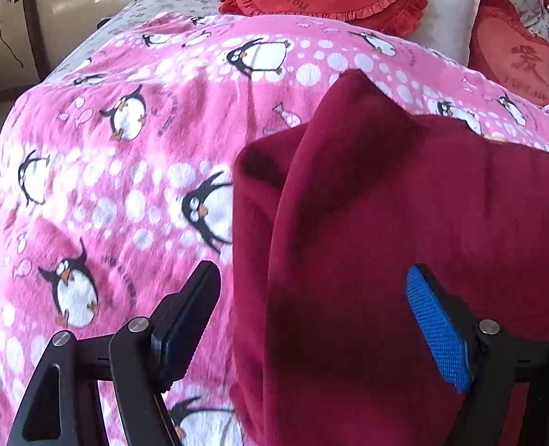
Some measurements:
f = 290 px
**Question:** I'd like to know the distance between the spot at pixel column 337, row 420 and the pink blanket at column 93, row 150. Round it.
**Answer:** 23 centimeters

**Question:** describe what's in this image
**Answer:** A folded dark red cloth lies on a patterned pink sheet or blanket, with a black two-fingered gripper in front and red ruffled fabric items at the back.

**Question:** How far does the camera sit from the spot at pixel column 213, row 198? Round it.
**Answer:** 18 centimeters

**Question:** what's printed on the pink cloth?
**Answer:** It has black and white penguins, pale dots and small fish printed on it.

**Question:** Measured from the camera, is the pink blanket at column 93, row 150 farther than the spot at pixel column 337, row 420?
**Answer:** yes

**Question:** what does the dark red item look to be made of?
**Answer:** It looks like a soft fabric, maybe fleece or cotton.

**Question:** Distance of the spot at pixel column 304, row 312 from the lens? Round it.
**Answer:** 12 centimeters

